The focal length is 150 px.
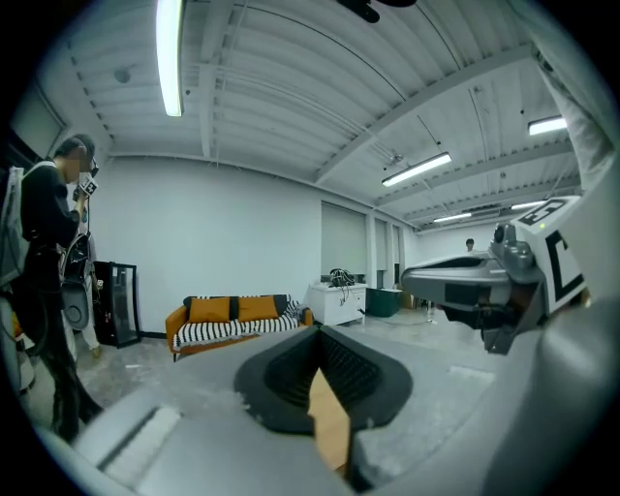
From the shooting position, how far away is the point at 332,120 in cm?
138.3

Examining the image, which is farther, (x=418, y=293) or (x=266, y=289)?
(x=266, y=289)

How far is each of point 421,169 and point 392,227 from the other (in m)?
2.71

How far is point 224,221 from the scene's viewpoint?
1.86 meters

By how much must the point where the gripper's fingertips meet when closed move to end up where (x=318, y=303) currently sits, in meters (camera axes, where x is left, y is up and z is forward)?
(-0.046, -0.749, 2.102)

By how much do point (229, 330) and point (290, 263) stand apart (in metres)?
1.31

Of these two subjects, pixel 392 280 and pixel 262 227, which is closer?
pixel 262 227

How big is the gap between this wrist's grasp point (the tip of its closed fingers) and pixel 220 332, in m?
1.70

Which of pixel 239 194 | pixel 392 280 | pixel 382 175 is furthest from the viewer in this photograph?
pixel 392 280

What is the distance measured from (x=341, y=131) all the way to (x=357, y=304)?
2651 millimetres

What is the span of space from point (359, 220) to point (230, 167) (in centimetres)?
289.5

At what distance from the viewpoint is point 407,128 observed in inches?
50.83

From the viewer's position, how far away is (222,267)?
5.951 ft

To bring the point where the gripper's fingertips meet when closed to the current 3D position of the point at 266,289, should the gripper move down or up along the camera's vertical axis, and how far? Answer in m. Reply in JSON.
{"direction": "down", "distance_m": 0.501}

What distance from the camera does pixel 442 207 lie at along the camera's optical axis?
318.2 cm

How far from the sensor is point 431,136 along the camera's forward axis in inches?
51.18

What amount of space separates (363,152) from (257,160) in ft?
5.38

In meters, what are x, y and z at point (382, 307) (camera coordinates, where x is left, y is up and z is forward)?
(-1.348, -1.106, 2.683)

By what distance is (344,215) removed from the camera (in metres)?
3.13

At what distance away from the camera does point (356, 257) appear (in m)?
3.22

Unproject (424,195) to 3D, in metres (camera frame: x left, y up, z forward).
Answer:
(-2.526, 1.320, 2.778)

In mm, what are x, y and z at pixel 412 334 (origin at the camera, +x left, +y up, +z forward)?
(-1553, -1315, 1904)

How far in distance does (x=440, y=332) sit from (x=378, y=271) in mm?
2159

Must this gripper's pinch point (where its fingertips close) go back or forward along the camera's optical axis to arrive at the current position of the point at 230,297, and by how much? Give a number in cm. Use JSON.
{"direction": "forward", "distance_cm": 163.6}

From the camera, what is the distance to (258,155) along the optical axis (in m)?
1.94

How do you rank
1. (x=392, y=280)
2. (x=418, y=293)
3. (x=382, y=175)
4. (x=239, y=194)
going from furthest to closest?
(x=392, y=280), (x=382, y=175), (x=239, y=194), (x=418, y=293)
